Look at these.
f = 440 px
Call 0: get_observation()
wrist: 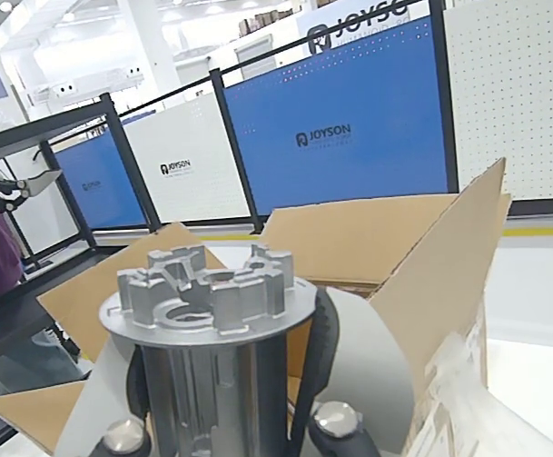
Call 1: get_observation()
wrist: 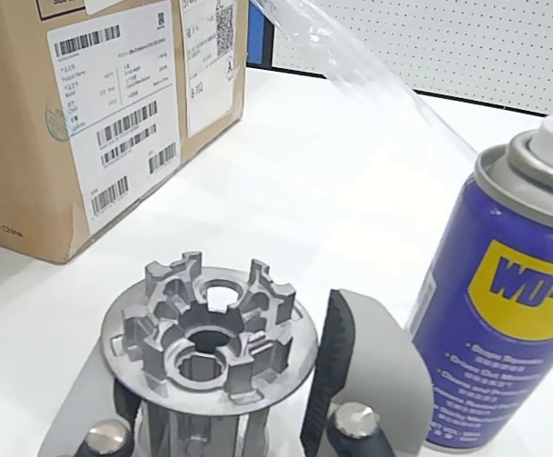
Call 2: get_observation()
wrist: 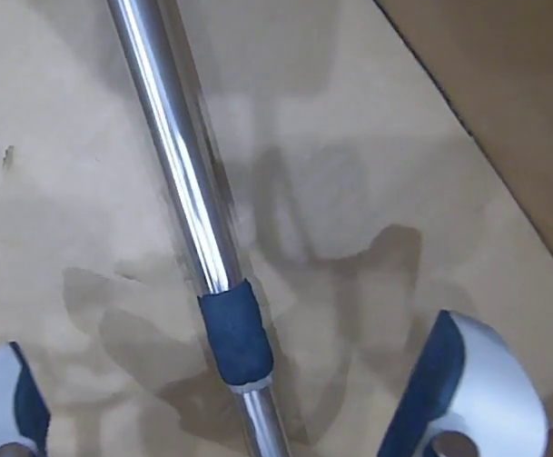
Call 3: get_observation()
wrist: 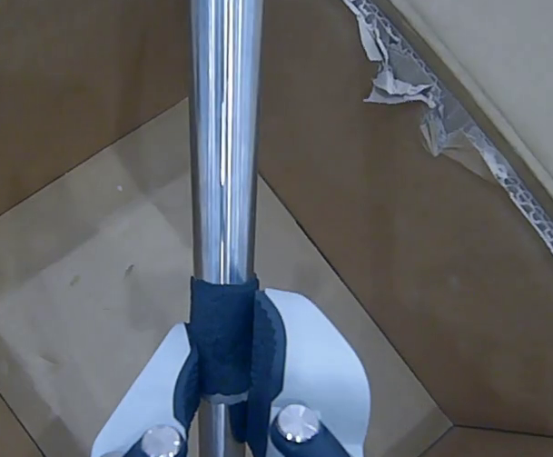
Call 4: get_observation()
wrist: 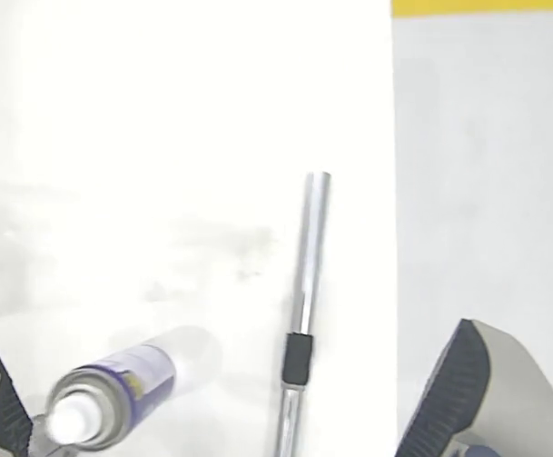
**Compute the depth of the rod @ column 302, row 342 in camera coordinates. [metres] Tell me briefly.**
I'd say 0.27m.

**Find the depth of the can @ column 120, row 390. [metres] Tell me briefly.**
It's 0.20m away.

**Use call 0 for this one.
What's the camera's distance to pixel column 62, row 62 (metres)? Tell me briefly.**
I'd say 5.53m.

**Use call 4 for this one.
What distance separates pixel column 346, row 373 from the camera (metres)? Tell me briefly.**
I'd say 0.28m.

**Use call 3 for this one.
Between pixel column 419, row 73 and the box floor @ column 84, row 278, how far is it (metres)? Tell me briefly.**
Approximately 0.21m.

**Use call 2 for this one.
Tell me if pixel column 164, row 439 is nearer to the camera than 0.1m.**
nope

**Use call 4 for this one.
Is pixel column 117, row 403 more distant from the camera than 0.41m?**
nope

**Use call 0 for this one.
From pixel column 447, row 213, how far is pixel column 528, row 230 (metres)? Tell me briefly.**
They're about 2.25m apart.

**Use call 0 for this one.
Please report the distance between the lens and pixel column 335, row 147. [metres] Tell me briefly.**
It's roughly 2.78m from the lens.

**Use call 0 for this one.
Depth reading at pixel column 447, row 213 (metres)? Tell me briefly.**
Looks like 0.28m.

